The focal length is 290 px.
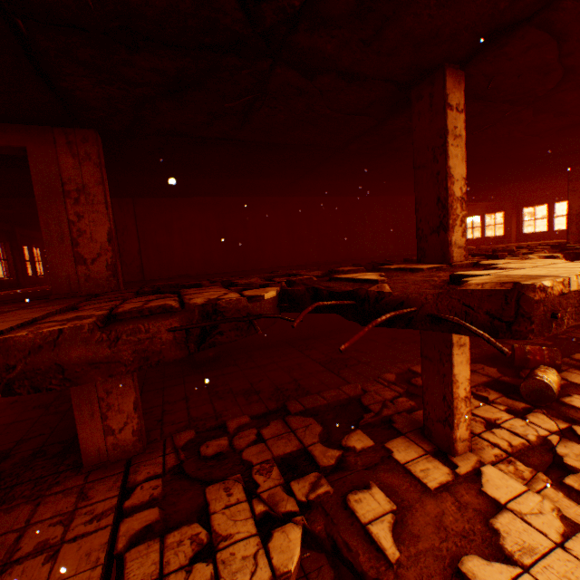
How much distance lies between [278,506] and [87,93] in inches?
236

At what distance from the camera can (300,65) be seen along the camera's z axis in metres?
3.65

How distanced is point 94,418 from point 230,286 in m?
3.63

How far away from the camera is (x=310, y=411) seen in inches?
247

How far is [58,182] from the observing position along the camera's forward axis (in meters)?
4.59

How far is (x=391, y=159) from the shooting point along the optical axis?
299 inches

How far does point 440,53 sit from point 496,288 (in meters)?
3.50

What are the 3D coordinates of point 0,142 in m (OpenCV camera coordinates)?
(-4.29, -2.18, 4.29)

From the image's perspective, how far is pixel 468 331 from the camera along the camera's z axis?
1.79 metres

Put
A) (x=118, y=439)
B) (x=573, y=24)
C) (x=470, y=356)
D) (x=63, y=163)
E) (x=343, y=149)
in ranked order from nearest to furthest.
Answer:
(x=573, y=24) → (x=63, y=163) → (x=118, y=439) → (x=343, y=149) → (x=470, y=356)

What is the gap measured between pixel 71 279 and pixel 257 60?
4301mm

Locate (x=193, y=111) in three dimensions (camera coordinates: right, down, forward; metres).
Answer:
(-1.49, -2.76, 4.46)

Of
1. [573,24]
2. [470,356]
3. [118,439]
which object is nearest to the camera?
[573,24]

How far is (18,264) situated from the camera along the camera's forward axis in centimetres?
1226

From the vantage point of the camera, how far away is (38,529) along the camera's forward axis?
12.8ft

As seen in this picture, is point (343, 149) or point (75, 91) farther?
point (343, 149)

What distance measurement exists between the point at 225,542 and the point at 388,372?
569cm

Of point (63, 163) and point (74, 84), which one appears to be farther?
point (63, 163)

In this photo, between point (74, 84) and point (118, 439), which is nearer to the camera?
point (74, 84)

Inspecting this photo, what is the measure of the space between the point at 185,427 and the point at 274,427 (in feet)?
6.33

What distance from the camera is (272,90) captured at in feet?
13.4

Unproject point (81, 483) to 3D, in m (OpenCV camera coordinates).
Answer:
(-3.38, 3.14, 4.70)

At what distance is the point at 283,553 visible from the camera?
330 centimetres
